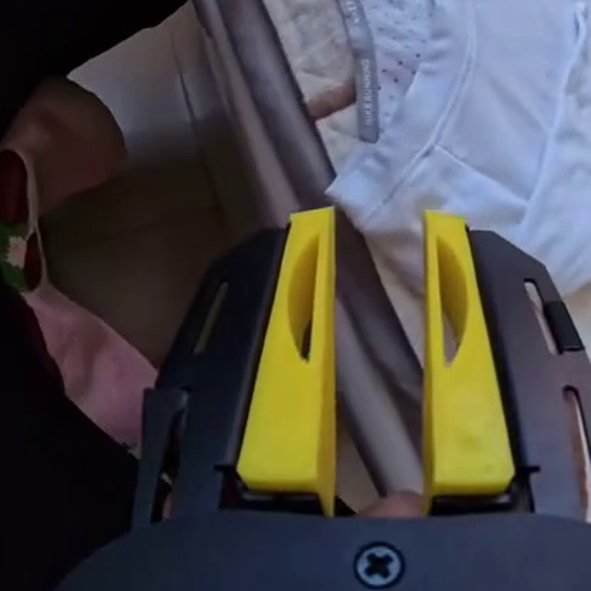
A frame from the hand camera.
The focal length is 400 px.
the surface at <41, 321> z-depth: 264 mm
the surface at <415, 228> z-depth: 181 mm
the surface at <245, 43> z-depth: 217 mm
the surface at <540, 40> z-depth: 178 mm
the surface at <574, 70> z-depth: 183 mm
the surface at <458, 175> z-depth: 168 mm
